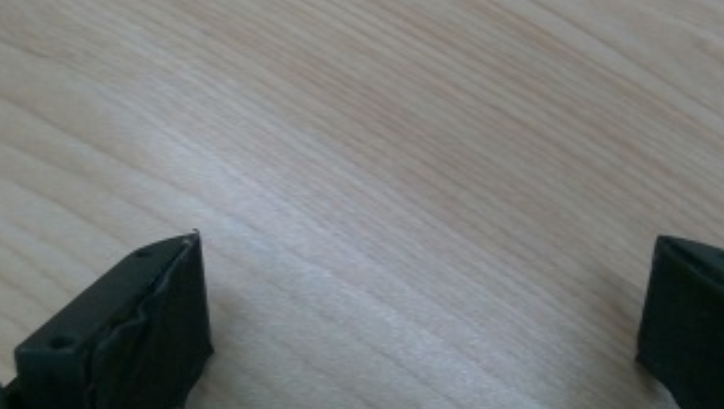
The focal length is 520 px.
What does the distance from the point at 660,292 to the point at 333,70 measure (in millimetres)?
86

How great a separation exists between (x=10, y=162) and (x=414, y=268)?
9.2 centimetres

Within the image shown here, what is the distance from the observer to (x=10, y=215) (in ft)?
0.37

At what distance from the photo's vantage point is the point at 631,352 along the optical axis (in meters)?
0.10

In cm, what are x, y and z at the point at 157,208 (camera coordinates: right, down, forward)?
(-4.4, 0.1, 11.4)

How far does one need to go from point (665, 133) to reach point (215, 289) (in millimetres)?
109

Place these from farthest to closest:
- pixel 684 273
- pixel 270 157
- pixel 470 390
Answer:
pixel 270 157 → pixel 470 390 → pixel 684 273

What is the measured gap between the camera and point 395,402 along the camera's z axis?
0.10 m

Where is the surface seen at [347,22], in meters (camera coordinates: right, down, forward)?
(-0.003, -0.046, 0.135)

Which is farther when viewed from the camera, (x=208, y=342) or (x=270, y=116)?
(x=270, y=116)

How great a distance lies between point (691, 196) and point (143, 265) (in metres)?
0.11

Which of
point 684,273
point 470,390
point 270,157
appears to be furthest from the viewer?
point 270,157

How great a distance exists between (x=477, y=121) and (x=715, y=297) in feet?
0.22

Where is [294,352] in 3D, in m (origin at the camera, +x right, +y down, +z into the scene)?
(-0.013, 0.029, 0.102)

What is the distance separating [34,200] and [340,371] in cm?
7.5

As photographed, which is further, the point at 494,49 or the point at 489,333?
the point at 494,49

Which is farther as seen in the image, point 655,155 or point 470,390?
point 655,155

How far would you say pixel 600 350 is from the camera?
0.10 metres

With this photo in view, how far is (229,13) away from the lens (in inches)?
5.36

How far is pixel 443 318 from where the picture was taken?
0.343ft

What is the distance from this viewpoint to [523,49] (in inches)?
5.20

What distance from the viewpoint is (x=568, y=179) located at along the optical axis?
4.62 inches

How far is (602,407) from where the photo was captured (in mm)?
97
